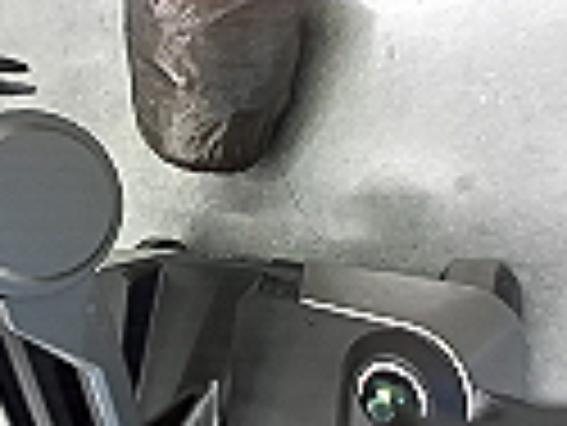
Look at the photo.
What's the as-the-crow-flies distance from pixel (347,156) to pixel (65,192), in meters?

The distance is about 0.434 m.

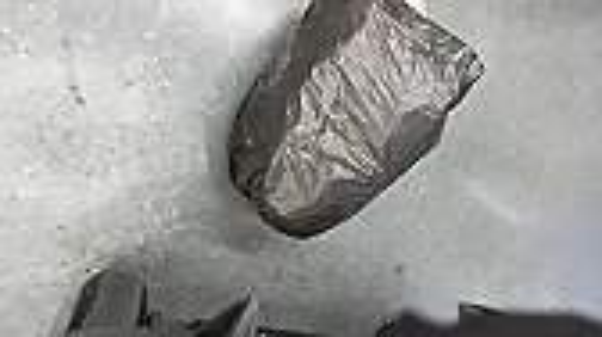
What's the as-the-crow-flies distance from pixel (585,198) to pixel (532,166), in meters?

The distance is about 0.364 m.

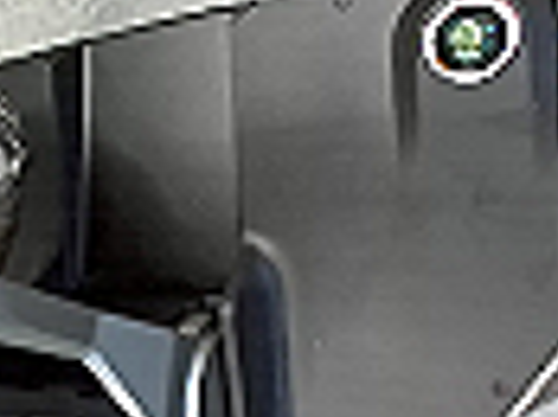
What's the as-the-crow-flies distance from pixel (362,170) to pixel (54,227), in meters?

The distance is about 0.306 m.

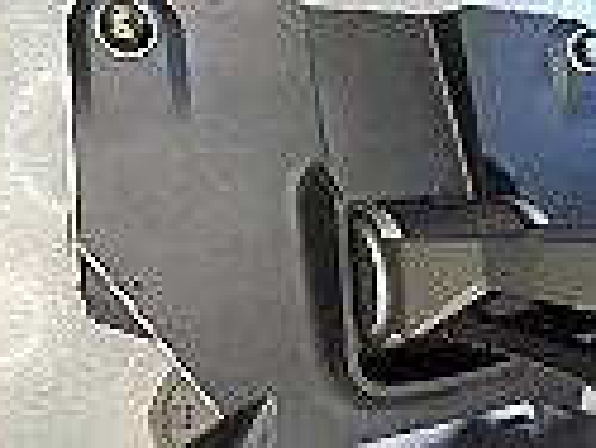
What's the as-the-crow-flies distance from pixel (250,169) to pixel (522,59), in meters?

The distance is about 0.373 m.

